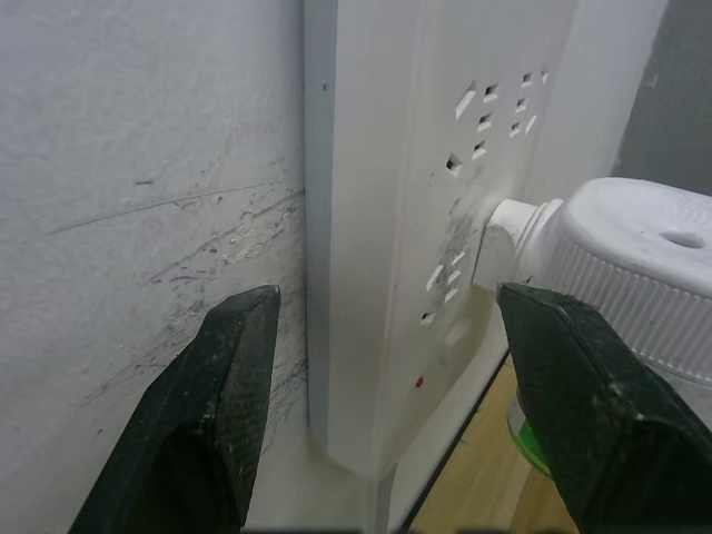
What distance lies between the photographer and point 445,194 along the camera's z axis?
10.1 centimetres

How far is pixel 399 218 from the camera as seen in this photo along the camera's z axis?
0.090 meters

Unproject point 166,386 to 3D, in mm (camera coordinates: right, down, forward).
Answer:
(-27, 18, 64)

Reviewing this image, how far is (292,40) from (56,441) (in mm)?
90

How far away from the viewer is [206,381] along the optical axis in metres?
0.064

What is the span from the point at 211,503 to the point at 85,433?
3.7cm

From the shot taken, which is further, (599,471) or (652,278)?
(652,278)

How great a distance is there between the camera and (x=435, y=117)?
0.085 m

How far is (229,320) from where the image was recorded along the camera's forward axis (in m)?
0.074

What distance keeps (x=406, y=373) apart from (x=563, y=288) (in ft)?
0.155

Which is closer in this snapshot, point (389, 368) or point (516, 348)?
point (516, 348)

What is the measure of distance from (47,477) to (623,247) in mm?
125

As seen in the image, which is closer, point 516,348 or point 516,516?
point 516,348

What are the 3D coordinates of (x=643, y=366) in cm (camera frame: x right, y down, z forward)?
(4.3, 1.5, 6.3)

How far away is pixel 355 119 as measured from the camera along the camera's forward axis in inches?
3.32

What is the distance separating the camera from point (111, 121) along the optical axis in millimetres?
69

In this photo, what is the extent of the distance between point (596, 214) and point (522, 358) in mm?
47

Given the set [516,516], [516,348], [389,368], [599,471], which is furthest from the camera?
[516,516]

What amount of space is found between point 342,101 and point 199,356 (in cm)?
5.3

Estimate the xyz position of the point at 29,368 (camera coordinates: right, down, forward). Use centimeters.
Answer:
(-5.3, 1.8, 7.2)

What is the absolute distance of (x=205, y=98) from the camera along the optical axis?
8.0cm

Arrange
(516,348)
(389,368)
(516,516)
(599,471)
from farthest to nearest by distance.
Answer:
(516,516) → (389,368) → (516,348) → (599,471)

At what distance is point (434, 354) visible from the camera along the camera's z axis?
13.7cm
